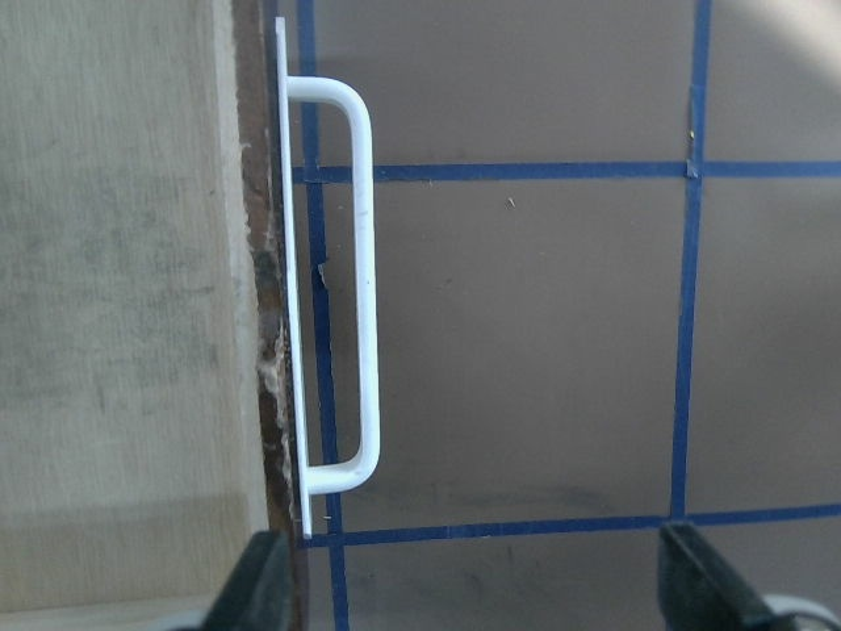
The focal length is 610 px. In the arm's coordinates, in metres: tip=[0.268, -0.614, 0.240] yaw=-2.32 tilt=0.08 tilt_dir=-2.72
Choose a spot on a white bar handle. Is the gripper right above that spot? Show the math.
White bar handle: pixel (322, 479)
Going straight down, the gripper lands at: (417, 359)
Offset right in the image ≈ -0.048 m
Offset up in the image ≈ -0.020 m
Image right, in the arm's axes = (cos(yaw), sin(yaw)) = (cos(-2.32), sin(-2.32)) = (-0.681, -0.732)
Image up, in the arm's axes = (-sin(yaw), cos(yaw)) = (0.732, -0.681)
Move = offset right × image right + offset up × image up = -0.048 × (-0.681, -0.732) + (-0.020) × (0.732, -0.681) = (0.018, 0.049) m
Target = tip + move = (0.268, -0.614) + (0.018, 0.049) = (0.286, -0.565) m
Distance to move = √(0.018² + 0.049²) = 0.052 m
Lined up (within 0.02 m)? 0.052 ≥ 0.02, so no
